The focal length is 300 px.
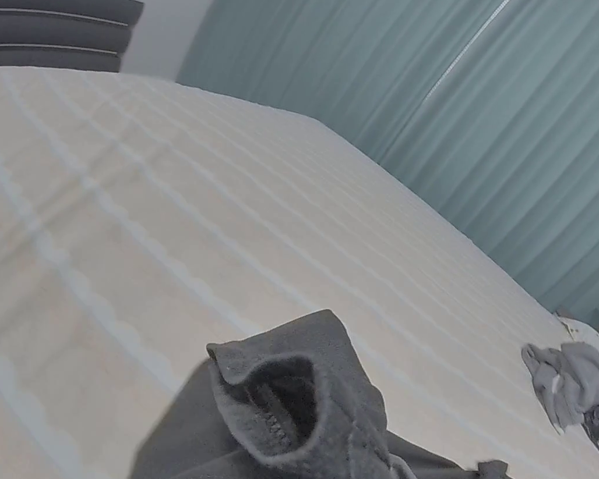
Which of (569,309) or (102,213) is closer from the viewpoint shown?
(102,213)

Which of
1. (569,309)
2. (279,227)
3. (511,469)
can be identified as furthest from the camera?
(569,309)

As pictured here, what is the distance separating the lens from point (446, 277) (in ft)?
1.92

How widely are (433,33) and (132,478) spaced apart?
73.21 inches

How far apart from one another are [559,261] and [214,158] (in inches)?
66.57

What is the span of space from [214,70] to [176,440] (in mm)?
2324

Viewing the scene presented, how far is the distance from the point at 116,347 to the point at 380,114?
166.4cm

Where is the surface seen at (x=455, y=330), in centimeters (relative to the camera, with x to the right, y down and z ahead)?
(24.2, 13.6, 41.3)

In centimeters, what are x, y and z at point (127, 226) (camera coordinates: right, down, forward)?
(-15.8, -1.7, 27.2)

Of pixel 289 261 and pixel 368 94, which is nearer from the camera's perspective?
pixel 289 261

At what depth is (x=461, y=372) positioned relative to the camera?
326mm

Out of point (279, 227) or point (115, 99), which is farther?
point (115, 99)

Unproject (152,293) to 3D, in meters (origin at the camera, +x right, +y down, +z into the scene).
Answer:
(-0.115, 0.037, 0.227)

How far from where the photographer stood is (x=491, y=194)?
4.501 feet

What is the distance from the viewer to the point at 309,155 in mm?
785

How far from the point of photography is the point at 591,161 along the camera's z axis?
1076mm

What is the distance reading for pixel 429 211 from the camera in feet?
3.75

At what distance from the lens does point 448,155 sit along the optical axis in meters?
1.44

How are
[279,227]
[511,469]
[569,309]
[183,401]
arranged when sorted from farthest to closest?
[569,309], [279,227], [511,469], [183,401]

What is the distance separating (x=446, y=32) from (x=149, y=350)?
1.79m

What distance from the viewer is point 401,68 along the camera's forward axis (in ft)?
4.80

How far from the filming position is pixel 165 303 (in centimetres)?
22.5

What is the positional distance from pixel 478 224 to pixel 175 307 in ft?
5.23
